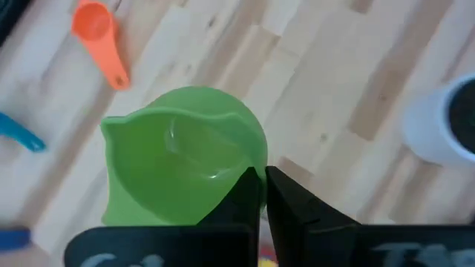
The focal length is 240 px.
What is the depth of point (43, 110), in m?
0.38
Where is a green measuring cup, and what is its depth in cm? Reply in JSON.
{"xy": [183, 145], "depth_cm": 14.2}
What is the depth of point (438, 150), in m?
0.26
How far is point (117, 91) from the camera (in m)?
0.37
